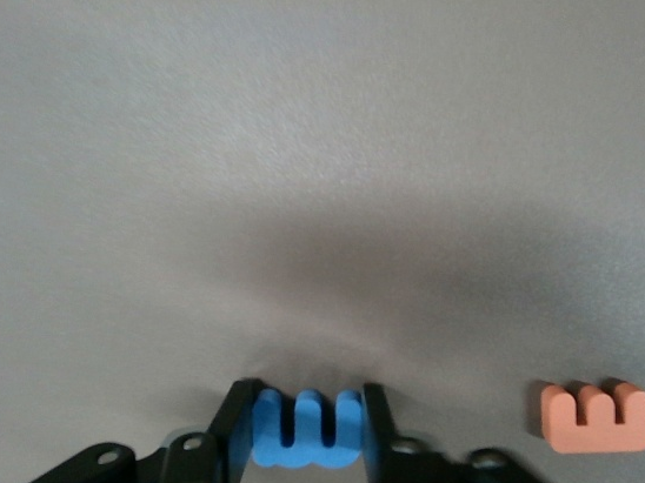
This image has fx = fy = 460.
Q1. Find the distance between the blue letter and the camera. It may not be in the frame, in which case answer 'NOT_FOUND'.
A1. 148 mm.

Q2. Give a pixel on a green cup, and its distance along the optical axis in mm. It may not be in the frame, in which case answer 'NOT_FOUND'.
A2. NOT_FOUND

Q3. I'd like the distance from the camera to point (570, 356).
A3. 146 mm.

